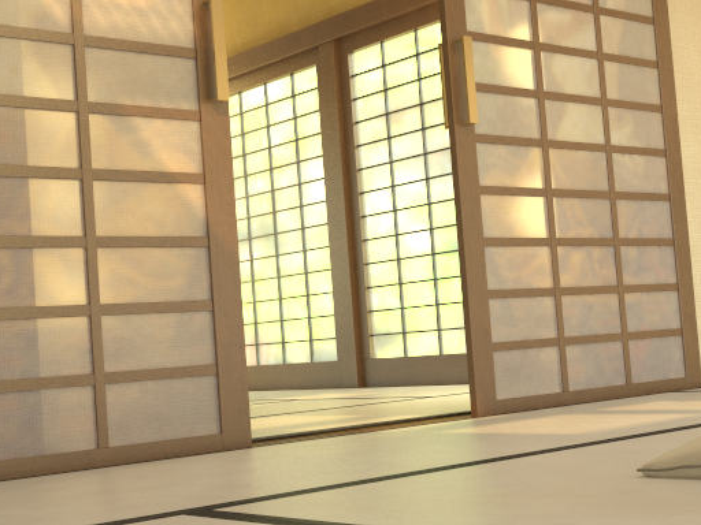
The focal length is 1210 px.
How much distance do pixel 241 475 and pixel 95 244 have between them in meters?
0.86

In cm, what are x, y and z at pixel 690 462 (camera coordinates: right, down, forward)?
(57, 34, 206)

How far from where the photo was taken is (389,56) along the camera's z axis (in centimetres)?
747

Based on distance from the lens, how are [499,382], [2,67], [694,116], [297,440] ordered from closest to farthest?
1. [2,67]
2. [297,440]
3. [499,382]
4. [694,116]

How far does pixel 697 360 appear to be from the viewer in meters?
4.92

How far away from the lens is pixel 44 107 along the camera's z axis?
3124 mm

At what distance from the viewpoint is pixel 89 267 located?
316cm

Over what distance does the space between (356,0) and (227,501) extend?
5.86m

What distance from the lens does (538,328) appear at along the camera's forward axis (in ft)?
14.2

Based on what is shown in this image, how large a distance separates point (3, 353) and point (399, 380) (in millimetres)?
4578

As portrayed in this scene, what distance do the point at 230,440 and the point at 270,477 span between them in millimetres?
873

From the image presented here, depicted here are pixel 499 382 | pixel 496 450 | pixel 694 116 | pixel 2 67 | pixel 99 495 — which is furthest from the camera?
pixel 694 116

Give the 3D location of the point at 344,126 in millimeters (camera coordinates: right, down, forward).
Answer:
(-41, -868, 7748)

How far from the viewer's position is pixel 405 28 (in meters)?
7.32

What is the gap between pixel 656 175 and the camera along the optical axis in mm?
4882

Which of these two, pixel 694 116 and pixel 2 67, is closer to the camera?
pixel 2 67

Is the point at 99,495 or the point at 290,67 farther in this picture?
the point at 290,67

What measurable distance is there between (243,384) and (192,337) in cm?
21

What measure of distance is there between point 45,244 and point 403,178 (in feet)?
14.6

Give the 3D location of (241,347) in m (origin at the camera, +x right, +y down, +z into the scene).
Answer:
(-0.31, 0.24, 3.45)

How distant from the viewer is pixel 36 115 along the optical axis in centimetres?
311

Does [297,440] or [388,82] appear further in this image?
[388,82]

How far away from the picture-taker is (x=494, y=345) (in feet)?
13.6
